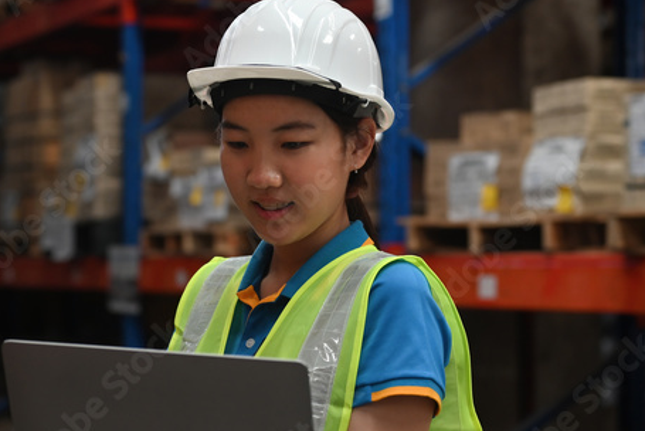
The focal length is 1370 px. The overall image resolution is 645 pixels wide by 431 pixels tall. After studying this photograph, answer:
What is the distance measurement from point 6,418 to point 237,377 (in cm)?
1001

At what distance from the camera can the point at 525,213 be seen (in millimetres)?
5658

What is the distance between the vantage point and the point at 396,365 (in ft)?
6.06

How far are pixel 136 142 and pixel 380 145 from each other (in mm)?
2941

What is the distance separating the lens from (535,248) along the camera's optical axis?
619cm

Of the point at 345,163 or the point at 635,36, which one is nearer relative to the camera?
the point at 345,163

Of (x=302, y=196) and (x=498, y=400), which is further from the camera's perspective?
(x=498, y=400)

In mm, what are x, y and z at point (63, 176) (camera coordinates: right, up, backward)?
(-1850, 279, -9667)

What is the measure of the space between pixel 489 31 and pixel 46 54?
5594 mm

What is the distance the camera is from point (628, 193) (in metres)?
5.19

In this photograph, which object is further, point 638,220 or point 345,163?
point 638,220

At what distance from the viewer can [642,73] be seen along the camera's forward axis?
6.66 m

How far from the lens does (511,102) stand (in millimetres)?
7724

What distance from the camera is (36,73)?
10.4 m

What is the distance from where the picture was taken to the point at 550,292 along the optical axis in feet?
18.2

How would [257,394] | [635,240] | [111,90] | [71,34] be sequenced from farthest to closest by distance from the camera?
[71,34]
[111,90]
[635,240]
[257,394]

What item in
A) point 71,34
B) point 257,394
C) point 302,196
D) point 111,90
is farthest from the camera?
point 71,34

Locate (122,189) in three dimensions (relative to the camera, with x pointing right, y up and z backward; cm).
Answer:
(-132, 17, -897)

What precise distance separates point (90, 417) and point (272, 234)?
0.41m

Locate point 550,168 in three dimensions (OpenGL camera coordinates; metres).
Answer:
(0.89, 0.19, -5.51)

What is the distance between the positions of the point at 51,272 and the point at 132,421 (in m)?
8.41

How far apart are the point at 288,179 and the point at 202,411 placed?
43 cm

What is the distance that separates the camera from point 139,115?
888cm
